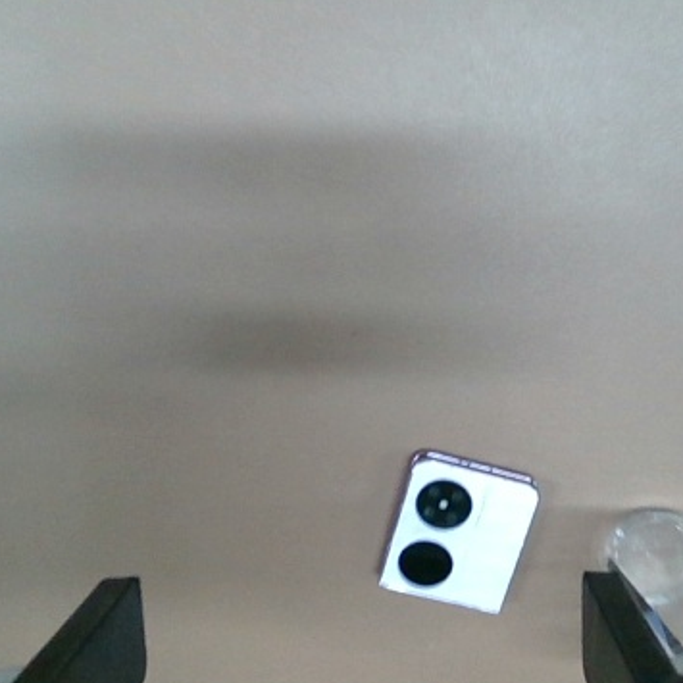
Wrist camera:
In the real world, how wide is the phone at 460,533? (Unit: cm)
Somewhere near 7.5 centimetres.
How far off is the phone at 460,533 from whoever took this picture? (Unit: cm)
The depth is 43.0 centimetres.
